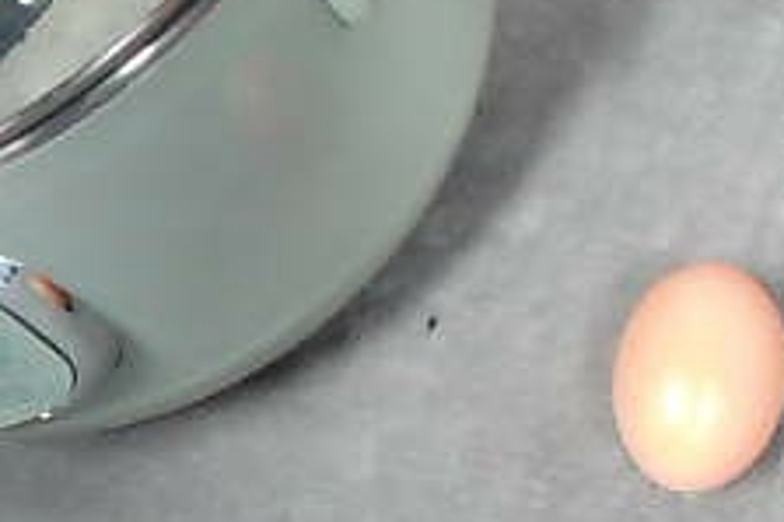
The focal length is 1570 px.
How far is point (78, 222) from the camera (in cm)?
35.3
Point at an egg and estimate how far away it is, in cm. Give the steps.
Position in the image: (698, 383)
Endpoints: (701, 264), (701, 488)
Span in pixels = 488 - 264 = 224 px
Real span ≈ 5.5 cm
Distance = focal length * real span / span in pixels = 1570 * 5.5 / 224 = 38.5 cm
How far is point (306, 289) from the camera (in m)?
0.408
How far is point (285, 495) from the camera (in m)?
0.433
